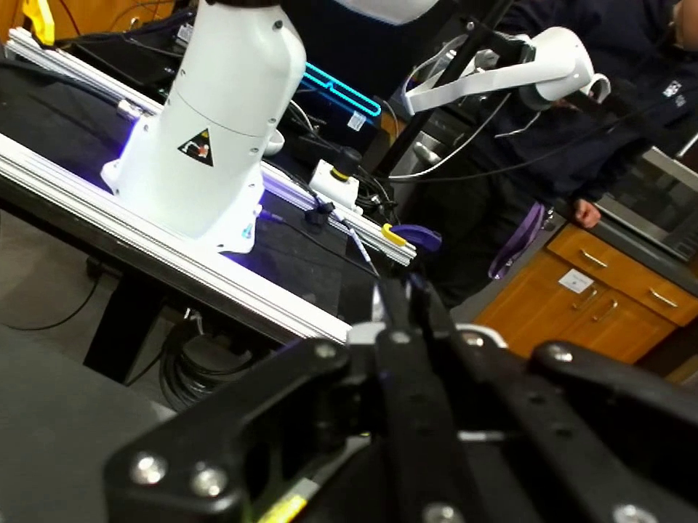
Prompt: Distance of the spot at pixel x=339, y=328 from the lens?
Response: The depth is 55.3 centimeters.

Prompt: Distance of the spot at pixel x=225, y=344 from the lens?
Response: The depth is 70.6 centimeters.

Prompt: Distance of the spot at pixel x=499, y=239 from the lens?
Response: The depth is 165.8 centimeters.

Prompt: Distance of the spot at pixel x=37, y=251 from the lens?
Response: The depth is 144.9 centimeters.

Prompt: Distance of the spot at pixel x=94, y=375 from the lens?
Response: The depth is 30.0 centimeters.

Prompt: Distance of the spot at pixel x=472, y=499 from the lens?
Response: The depth is 7.3 centimeters.

